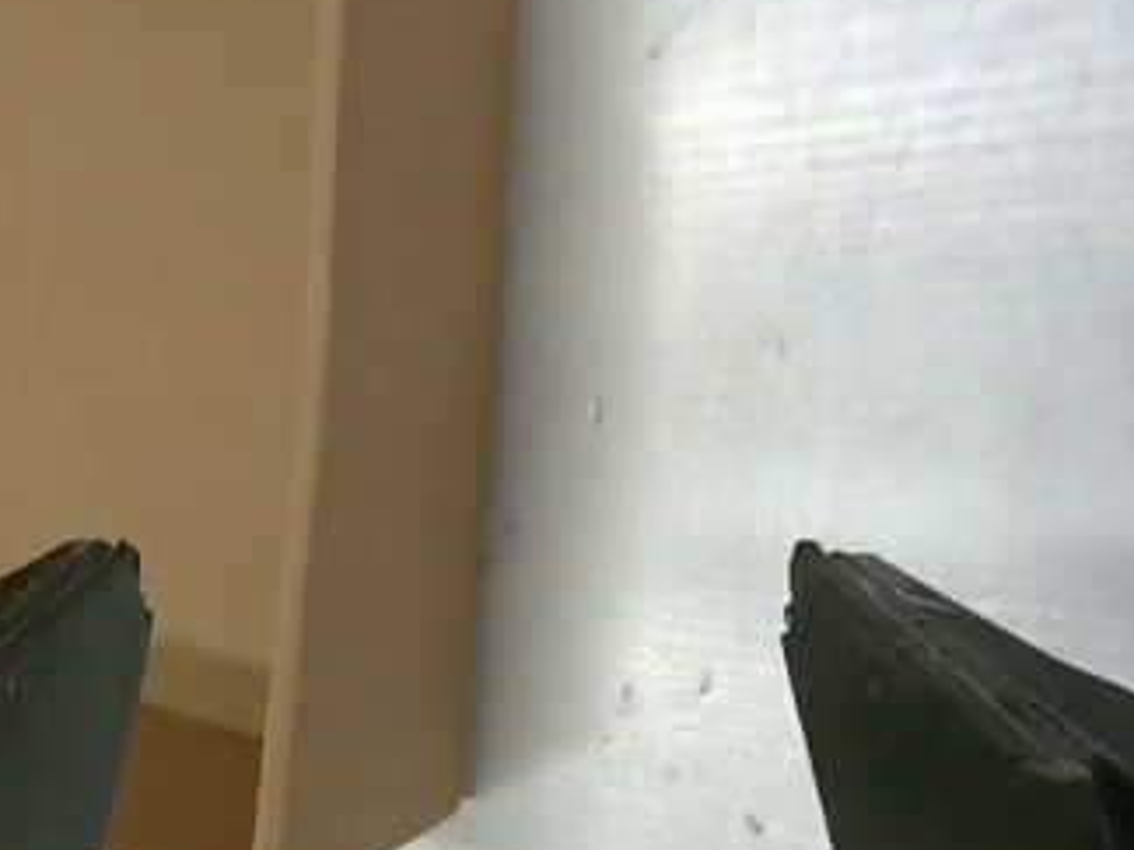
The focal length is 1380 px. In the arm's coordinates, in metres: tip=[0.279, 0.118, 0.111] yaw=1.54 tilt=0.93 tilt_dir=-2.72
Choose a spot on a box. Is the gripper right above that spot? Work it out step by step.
Box: pixel (12, 78)
Going straight down, the gripper lands at: (762, 406)
Gap right in the image ≈ -0.192 m
Gap up in the image ≈ 0.069 m
Image right, in the arm's axes = (cos(yaw), sin(yaw)) = (cos(1.54), sin(1.54)) = (0.031, 1.000)
Image up, in the arm's axes = (-sin(yaw), cos(yaw)) = (-1.000, 0.031)
Move = gap right × image right + gap up × image up = -0.192 × (0.031, 1.000) + 0.069 × (-1.000, 0.031) = (-0.075, -0.190) m
New position = tip + move = (0.279, 0.118) + (-0.075, -0.190) = (0.204, -0.072) m
Distance to move = √((-0.075)² + (-0.190)²) = 0.204 m
Lined up (within 0.02 m)? 0.204 ≥ 0.02, so no
